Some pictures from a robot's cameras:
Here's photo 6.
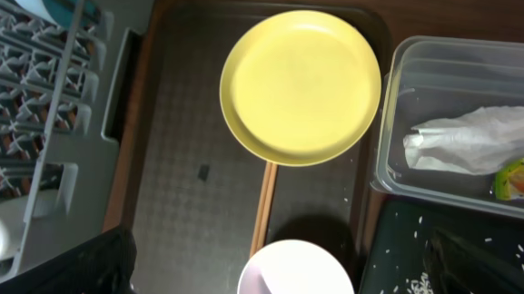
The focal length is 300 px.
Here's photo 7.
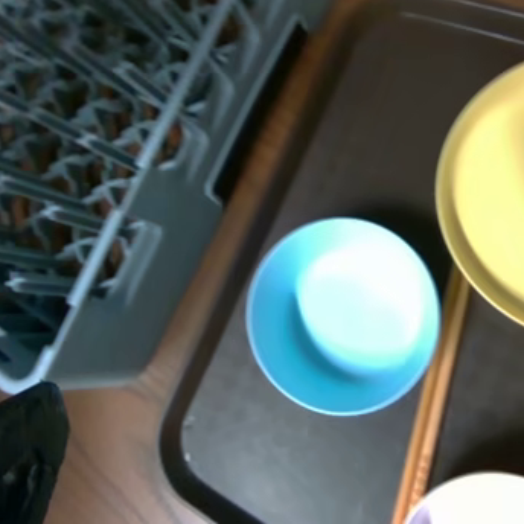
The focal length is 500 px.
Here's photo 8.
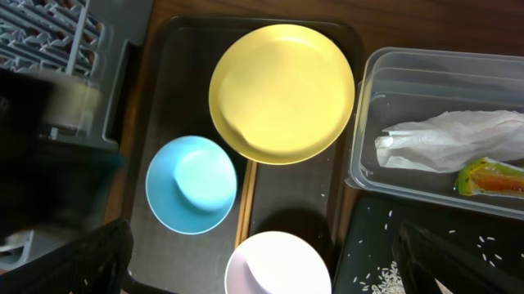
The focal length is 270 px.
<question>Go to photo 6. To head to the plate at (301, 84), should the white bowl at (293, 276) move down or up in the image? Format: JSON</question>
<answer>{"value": "up"}</answer>
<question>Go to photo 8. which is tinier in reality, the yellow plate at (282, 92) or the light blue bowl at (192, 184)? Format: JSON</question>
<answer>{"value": "light blue bowl"}</answer>
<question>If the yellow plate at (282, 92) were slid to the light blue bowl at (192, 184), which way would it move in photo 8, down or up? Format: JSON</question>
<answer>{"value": "down"}</answer>
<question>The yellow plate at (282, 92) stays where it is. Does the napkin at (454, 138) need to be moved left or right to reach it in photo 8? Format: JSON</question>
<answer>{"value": "left"}</answer>
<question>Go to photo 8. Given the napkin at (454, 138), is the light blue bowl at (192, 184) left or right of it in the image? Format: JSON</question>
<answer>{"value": "left"}</answer>
